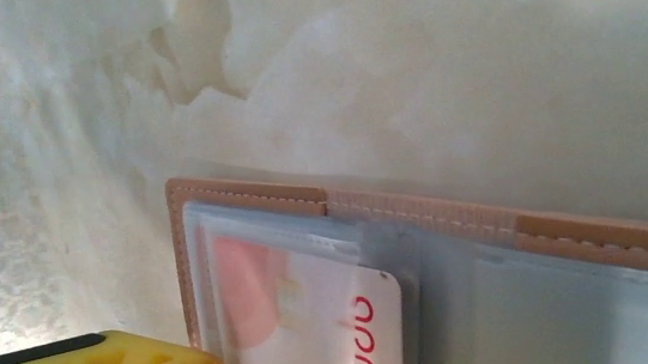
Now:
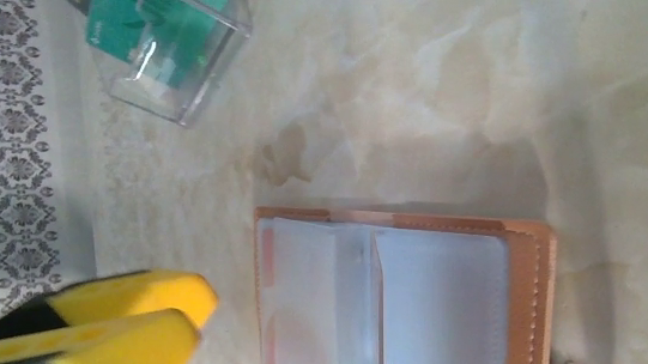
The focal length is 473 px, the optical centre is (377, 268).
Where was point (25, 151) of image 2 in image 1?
out of view
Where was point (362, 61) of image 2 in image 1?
out of view
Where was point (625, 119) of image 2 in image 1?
out of view
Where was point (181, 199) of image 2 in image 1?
[28, 117]
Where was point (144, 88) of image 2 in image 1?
out of view
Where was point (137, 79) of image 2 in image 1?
out of view
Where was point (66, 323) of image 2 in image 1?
out of view
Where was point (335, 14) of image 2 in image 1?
out of view
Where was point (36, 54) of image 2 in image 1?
out of view
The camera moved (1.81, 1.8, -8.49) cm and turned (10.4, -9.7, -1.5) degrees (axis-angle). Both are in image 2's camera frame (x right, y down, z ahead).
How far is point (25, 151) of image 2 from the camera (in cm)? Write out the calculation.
Same point in image 1: out of view, so can't triangulate
Depth ≈ 61.2 cm
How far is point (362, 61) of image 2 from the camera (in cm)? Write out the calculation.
Same point in image 1: out of view, so can't triangulate
Depth ≈ 17.1 cm
